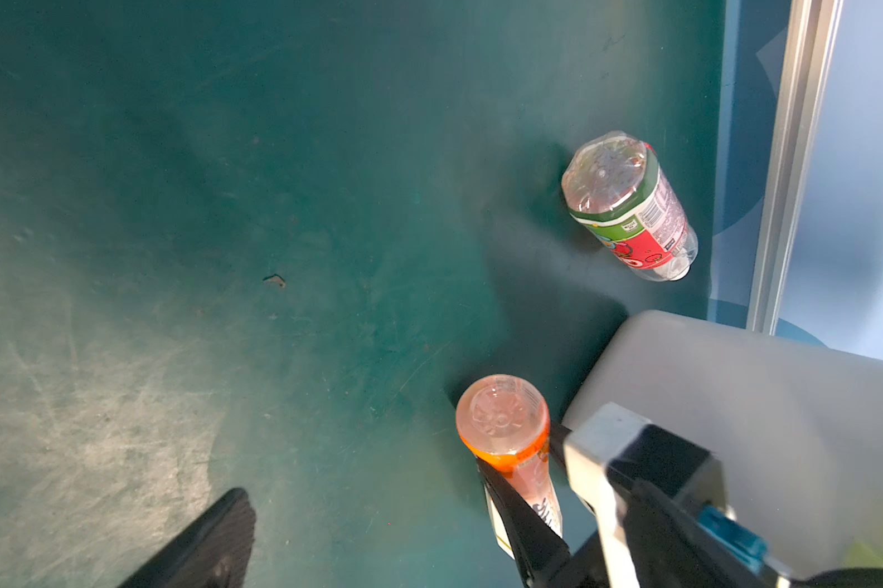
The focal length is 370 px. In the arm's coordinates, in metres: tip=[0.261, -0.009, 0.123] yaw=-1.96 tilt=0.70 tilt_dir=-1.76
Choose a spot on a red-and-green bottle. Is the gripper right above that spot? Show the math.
Red-and-green bottle: at (645, 226)
Spot straight below the gripper: (282, 335)
Gap right in the image ≈ 0.233 m
Gap up in the image ≈ 0.027 m
Image right, in the arm's axes = (cos(yaw), sin(yaw)) = (cos(-1.96), sin(-1.96)) = (-0.379, -0.925)
Image up, in the arm's axes = (-sin(yaw), cos(yaw)) = (0.925, -0.379)
Move = gap right × image right + gap up × image up = 0.233 × (-0.379, -0.925) + 0.027 × (0.925, -0.379) = (-0.063, -0.226) m
Target = tip + move = (0.261, -0.009) + (-0.063, -0.226) = (0.198, -0.235) m
Length of the move = √((-0.063)² + (-0.226)²) = 0.235 m
Lined up (within 0.02 m)? 0.235 ≥ 0.02, so no
